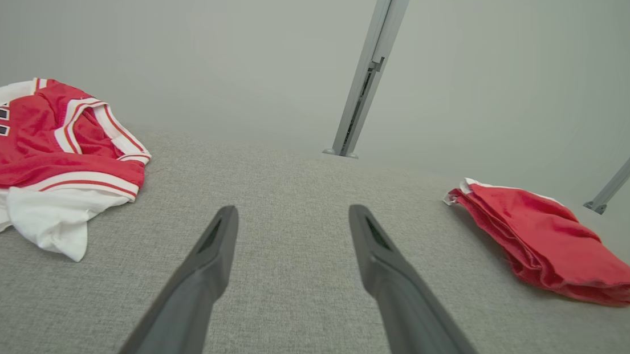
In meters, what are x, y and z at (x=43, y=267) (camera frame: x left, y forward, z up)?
(0.187, 0.172, -0.062)

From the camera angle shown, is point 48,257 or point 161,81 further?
point 161,81

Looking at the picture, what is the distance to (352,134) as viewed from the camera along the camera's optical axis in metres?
0.837

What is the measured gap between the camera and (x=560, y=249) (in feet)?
0.929

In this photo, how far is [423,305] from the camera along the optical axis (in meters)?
0.064

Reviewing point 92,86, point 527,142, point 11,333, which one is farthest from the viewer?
point 527,142

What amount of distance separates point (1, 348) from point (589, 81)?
1247 millimetres

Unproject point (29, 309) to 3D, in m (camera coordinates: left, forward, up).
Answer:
(0.174, 0.148, -0.081)

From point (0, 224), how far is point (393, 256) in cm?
27.8

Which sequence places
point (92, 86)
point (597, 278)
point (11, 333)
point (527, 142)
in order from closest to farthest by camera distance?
point (11, 333), point (597, 278), point (92, 86), point (527, 142)

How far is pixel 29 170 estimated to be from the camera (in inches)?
8.60

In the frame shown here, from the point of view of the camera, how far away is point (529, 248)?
10.75 inches

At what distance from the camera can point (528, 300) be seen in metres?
0.260

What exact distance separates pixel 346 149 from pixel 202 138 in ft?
1.705

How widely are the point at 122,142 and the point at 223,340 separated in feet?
0.876

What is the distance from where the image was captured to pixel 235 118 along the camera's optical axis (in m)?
0.764

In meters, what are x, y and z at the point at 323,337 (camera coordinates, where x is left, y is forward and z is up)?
(-0.006, 0.182, -0.109)

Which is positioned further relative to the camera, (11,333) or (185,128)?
(185,128)

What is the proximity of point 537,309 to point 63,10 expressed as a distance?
38.60 inches

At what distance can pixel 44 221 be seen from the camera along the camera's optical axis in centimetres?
18.0

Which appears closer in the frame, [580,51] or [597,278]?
[597,278]

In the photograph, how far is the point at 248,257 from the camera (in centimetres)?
22.2

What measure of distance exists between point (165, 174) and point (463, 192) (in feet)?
1.171
